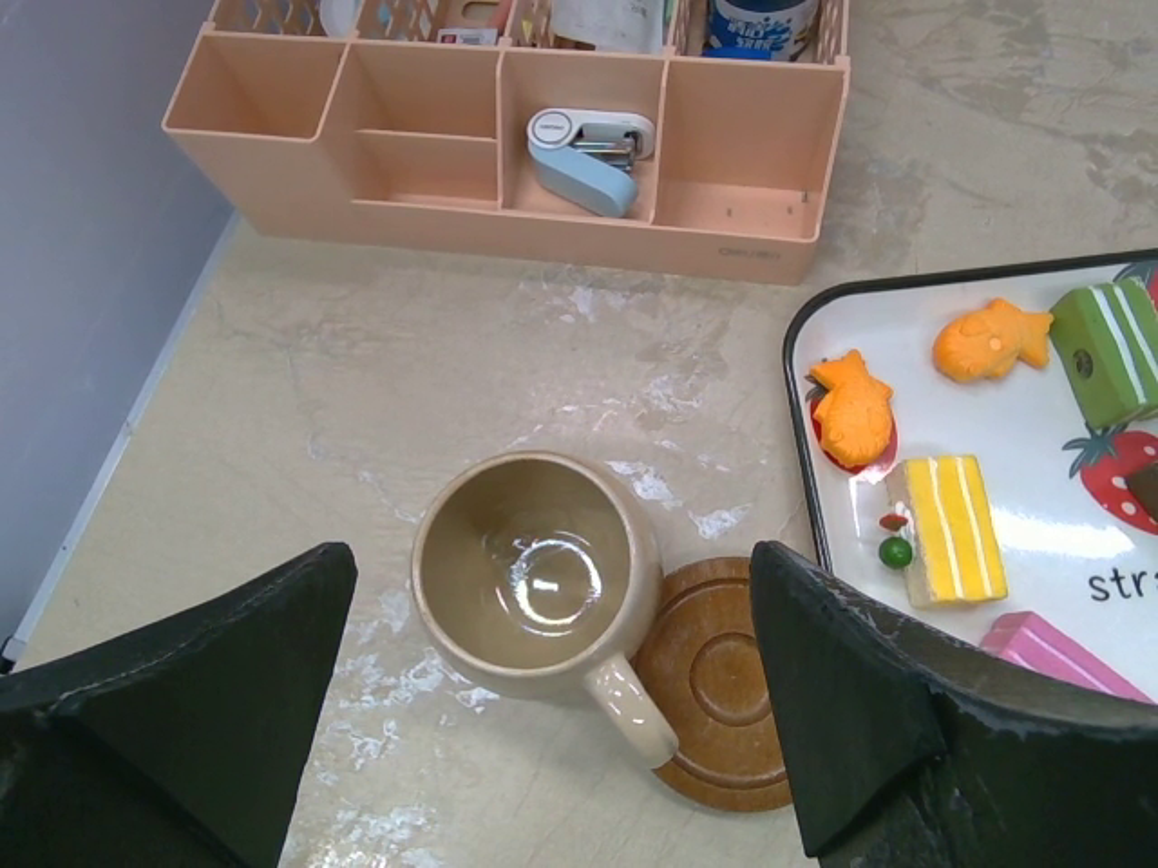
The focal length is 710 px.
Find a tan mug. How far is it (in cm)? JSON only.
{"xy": [536, 570], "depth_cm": 33.7}
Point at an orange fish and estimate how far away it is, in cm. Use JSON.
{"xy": [983, 342], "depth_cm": 34.2}
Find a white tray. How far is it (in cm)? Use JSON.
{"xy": [1059, 541], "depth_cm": 32.6}
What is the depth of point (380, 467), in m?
0.372
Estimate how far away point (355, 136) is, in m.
0.362
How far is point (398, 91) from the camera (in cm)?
37.0
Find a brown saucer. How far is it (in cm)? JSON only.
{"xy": [697, 660], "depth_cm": 32.2}
